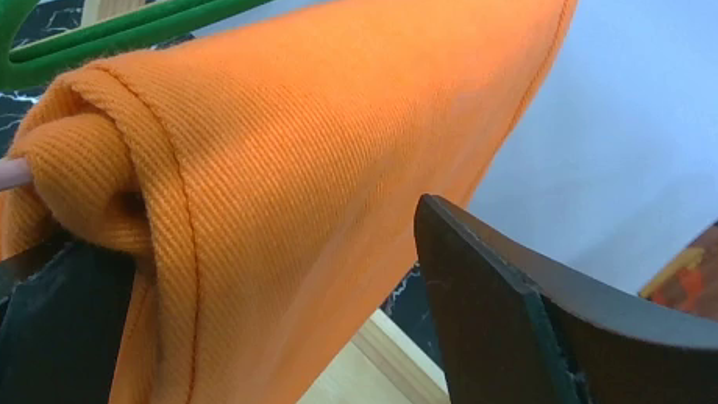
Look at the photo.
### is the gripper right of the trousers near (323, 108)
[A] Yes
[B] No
B

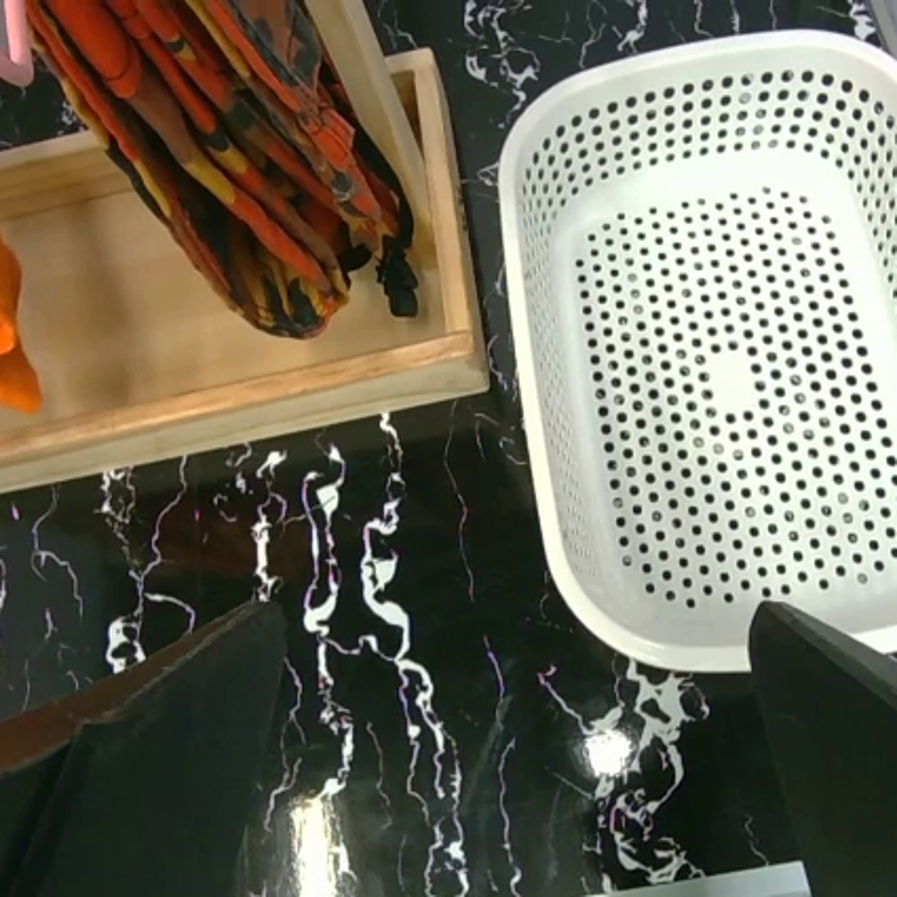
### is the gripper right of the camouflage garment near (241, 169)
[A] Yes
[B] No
A

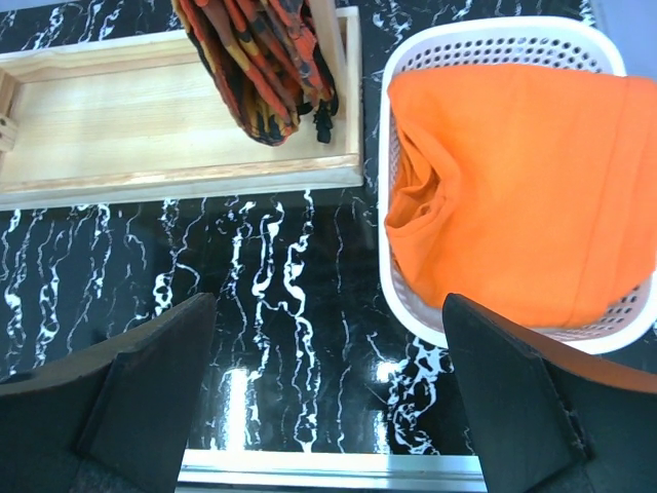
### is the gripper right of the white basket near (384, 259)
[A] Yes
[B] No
B

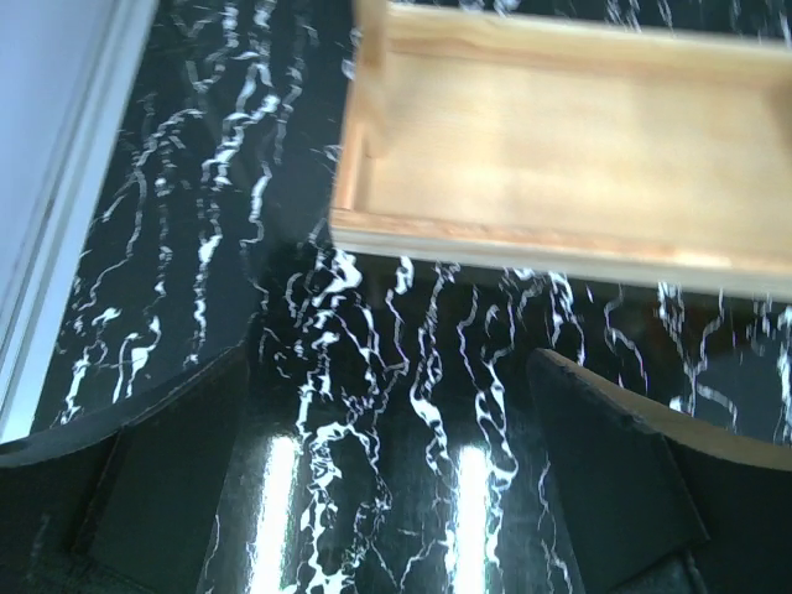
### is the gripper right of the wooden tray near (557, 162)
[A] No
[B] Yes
A

